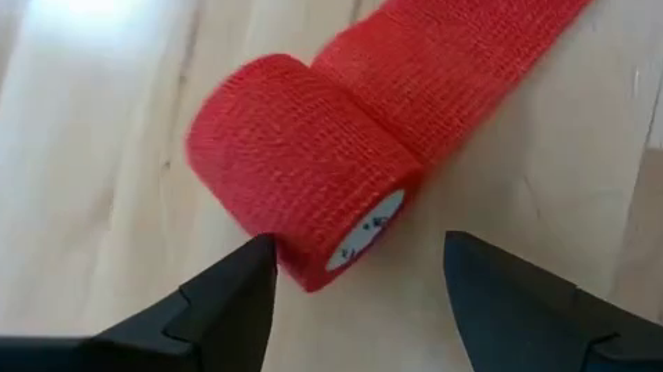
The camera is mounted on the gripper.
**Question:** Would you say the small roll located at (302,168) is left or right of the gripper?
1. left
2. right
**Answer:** 1

